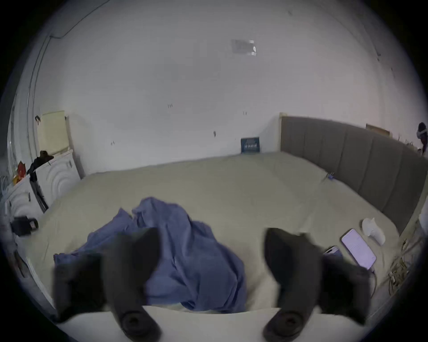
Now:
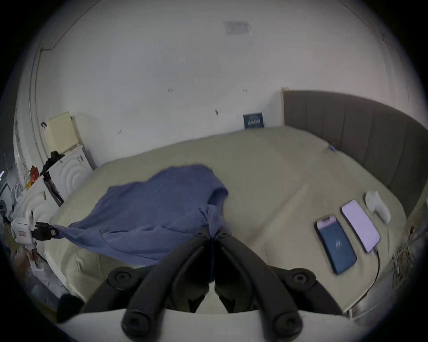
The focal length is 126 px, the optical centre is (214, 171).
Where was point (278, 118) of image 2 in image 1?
[275, 143]
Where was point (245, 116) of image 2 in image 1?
[242, 140]
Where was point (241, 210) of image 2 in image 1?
[248, 247]
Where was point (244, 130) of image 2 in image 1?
[241, 154]
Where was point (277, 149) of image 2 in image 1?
[277, 177]
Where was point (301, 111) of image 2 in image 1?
[299, 138]
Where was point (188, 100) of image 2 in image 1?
[186, 119]
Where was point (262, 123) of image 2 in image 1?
[258, 147]
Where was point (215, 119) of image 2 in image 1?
[213, 140]
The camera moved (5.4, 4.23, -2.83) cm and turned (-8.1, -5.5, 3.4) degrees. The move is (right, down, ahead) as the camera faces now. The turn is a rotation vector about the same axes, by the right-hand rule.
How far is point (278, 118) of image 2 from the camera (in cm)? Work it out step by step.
In image 1: (275, 143)
Lens distortion: too large to triangulate
Estimated depth ~ 102.3 cm
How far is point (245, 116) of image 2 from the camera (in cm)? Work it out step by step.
In image 1: (242, 140)
Lens distortion: too large to triangulate
Estimated depth ~ 102.2 cm
